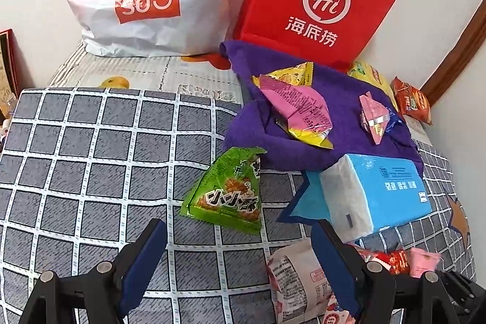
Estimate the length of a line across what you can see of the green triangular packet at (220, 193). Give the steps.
True size ≈ 6.2 cm
Edges: (220, 225), (222, 154)
Size in pixels = √((222 - 220)² + (225 - 154)²) = 71 px
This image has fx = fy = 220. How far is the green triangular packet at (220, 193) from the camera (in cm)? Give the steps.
Distance from the camera = focal length × true size / size in pixels = 220 × 6.2 / 71 = 19.2 cm
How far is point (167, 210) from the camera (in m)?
0.179
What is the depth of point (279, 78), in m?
0.282
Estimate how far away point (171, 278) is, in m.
0.151
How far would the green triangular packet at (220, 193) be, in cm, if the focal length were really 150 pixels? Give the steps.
Distance from the camera = focal length × true size / size in pixels = 150 × 6.2 / 71 = 13.1 cm
